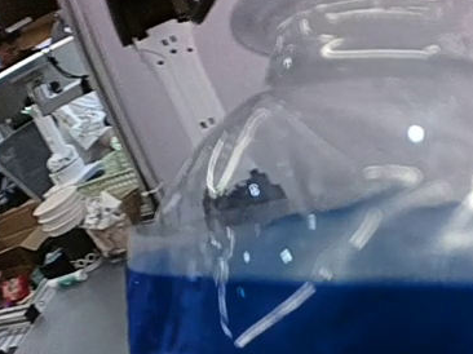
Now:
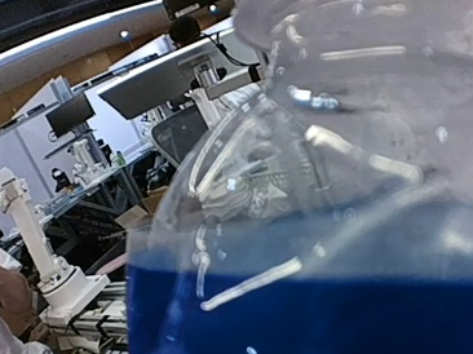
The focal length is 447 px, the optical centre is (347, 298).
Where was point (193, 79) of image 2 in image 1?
[25, 96]
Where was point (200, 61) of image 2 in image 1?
[33, 76]
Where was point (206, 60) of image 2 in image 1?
[38, 75]
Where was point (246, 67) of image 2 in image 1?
[78, 79]
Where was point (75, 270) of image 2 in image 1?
out of view
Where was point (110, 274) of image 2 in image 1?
out of view
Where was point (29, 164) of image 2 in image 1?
out of view
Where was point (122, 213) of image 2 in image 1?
out of view
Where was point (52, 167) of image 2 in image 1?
out of view
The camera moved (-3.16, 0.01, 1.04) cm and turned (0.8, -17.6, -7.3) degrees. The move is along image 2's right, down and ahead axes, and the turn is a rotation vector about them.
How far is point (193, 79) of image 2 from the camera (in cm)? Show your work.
Match in image 1: (25, 96)
Lens distortion: too large to triangulate
Depth by eye ≈ 84.6 cm
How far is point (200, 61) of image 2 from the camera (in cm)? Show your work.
Match in image 1: (33, 76)
Lens distortion: too large to triangulate
Depth by eye ≈ 80.0 cm
